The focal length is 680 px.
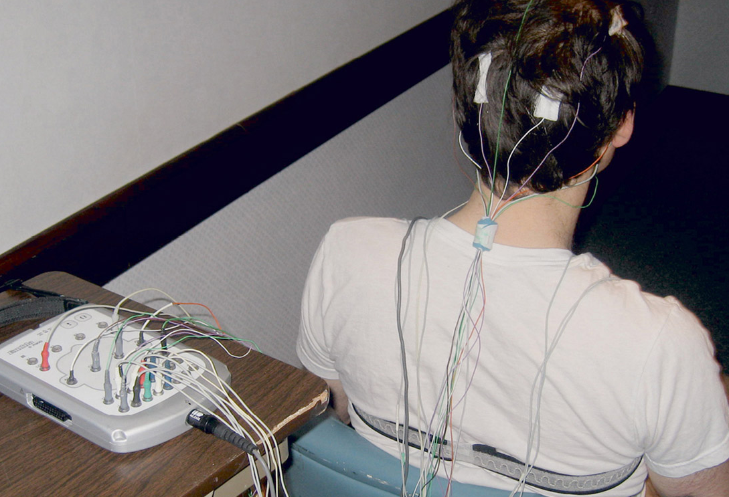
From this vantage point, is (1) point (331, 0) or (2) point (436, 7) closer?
(1) point (331, 0)

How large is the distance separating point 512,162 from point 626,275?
1.77 metres

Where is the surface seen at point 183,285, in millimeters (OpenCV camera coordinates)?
(-348, 72, 1326)

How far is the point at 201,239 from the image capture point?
1.34m

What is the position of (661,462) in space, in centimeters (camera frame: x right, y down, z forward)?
(36, 26, 82)

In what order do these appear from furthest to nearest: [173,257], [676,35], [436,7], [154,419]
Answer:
[676,35], [436,7], [173,257], [154,419]

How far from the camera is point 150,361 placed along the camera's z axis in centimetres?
75

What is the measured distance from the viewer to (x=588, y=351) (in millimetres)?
746

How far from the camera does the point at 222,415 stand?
0.73 m

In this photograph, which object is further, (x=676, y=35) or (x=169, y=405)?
(x=676, y=35)

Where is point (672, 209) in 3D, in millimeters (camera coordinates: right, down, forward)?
(1311, -165, 2884)

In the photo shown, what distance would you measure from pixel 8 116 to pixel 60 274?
0.76 feet

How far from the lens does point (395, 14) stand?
179 cm

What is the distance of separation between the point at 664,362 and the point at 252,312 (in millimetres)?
1003

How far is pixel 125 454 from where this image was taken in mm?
683

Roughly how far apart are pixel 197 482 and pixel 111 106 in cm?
70

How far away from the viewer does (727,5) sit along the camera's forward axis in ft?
12.1

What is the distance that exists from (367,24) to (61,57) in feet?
2.83

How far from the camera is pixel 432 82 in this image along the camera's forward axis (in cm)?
210

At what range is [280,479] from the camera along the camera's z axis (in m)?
0.70

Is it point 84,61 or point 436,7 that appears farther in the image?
point 436,7

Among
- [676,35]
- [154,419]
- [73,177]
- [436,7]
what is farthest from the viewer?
[676,35]

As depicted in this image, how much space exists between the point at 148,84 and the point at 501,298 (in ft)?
2.37
